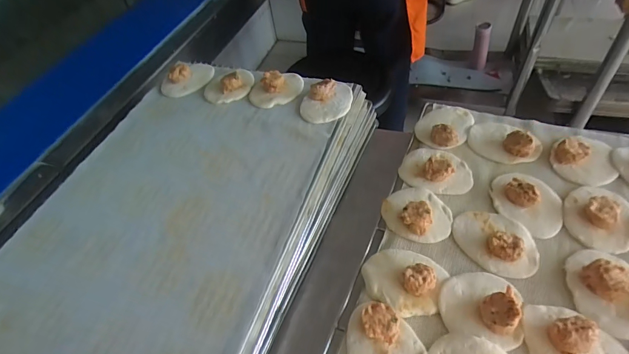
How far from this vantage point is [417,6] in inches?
42.34

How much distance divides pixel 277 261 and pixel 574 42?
193.1 centimetres

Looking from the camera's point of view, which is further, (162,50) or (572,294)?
(162,50)

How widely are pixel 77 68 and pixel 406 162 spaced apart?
775 millimetres

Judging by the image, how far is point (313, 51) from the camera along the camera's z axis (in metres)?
1.35

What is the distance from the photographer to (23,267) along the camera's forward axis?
0.51 meters

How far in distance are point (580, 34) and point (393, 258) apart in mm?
1913

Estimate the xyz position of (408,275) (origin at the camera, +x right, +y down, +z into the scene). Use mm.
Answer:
(111, 116, 433)

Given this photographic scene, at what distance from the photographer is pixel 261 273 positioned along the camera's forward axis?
0.45m

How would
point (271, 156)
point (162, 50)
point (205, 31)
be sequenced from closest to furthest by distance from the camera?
point (271, 156), point (162, 50), point (205, 31)

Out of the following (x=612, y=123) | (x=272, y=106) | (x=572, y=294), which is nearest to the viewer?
(x=572, y=294)

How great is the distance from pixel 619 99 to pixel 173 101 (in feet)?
6.08

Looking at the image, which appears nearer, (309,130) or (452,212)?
(452,212)

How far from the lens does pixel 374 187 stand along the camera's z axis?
61.7 cm

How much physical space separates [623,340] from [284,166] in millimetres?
457

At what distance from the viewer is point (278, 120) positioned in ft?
2.07

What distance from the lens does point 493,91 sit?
1.71 m

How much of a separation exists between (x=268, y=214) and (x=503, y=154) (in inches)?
14.87

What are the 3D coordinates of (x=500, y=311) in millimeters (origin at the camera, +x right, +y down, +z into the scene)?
(202, 147, 399)

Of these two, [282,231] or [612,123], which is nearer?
[282,231]

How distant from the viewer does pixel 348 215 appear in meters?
0.58

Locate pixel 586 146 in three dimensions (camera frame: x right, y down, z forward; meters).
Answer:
(0.408, -0.046, 0.548)

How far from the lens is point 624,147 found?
0.56 meters
